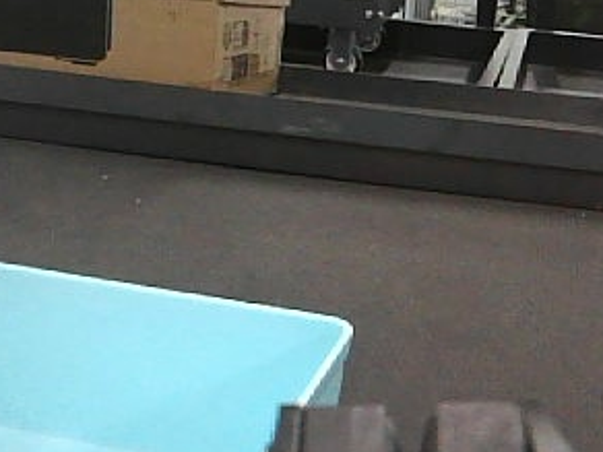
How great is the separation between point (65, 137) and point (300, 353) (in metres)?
0.59

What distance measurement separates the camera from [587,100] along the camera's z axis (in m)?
1.15

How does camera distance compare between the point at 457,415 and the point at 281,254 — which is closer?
the point at 457,415

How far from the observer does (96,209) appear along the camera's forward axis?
0.91m

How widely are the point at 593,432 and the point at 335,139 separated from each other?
449 millimetres

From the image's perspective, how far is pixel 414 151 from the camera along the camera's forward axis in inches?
38.04

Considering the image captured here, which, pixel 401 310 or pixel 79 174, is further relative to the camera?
pixel 79 174

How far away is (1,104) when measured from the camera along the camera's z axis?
1.05 metres

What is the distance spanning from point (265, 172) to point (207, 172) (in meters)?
0.06

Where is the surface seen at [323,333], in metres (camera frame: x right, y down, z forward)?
(0.011, 0.055, 0.524)

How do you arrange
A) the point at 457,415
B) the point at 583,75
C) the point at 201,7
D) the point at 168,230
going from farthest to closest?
the point at 583,75, the point at 201,7, the point at 168,230, the point at 457,415

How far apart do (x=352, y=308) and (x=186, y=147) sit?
0.34 meters

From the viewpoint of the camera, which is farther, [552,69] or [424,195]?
[552,69]

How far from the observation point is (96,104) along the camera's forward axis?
3.364ft

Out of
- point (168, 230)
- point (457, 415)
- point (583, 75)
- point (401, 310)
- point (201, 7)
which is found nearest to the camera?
point (457, 415)

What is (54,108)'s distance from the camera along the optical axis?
1042 mm

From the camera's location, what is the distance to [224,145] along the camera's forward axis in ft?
3.33

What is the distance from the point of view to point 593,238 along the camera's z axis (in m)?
0.88

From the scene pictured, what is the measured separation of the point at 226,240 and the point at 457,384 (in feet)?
0.89

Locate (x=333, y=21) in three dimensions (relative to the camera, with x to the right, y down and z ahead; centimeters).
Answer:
(5.1, -32.8, 163.7)

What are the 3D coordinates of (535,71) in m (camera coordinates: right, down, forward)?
(0.405, -0.268, 1.735)

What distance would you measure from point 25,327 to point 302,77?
67.7cm

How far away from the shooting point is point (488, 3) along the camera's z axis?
6.386ft
